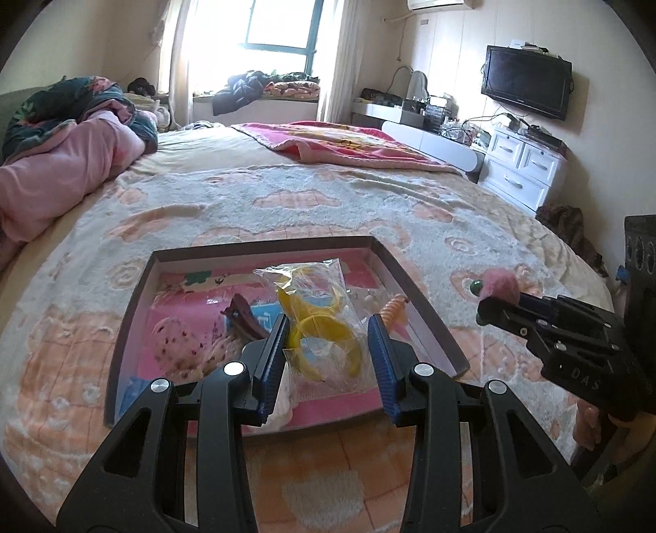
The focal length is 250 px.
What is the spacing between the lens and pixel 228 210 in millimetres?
440

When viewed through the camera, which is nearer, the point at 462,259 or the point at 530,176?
the point at 462,259

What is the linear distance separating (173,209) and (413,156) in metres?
0.954

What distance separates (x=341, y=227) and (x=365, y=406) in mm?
314

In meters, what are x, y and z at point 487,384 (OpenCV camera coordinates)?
(0.053, 0.041, 0.064)

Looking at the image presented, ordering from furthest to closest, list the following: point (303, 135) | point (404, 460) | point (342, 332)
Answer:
point (303, 135), point (404, 460), point (342, 332)

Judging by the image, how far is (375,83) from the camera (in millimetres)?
2502

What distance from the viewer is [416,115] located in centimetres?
203.6

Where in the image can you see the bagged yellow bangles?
(323,328)

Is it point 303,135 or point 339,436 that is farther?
point 303,135

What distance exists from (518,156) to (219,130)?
1.858 m

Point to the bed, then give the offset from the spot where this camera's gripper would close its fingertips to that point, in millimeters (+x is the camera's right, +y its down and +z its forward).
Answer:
(286, 197), offset (-84, -168, 379)

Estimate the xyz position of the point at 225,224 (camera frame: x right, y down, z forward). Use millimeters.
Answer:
(-174, -64, 404)

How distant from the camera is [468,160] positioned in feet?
4.920

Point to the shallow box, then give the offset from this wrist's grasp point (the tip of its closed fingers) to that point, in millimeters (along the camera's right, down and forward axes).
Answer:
(135,294), offset (-200, 0, 76)

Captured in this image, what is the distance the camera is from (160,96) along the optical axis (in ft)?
5.184

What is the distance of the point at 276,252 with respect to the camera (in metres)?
0.321

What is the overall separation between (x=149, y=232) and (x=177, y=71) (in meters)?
2.309

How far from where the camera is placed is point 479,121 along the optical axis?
159.7cm

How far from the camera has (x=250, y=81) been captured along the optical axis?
2075 millimetres

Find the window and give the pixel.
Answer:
(278, 29)
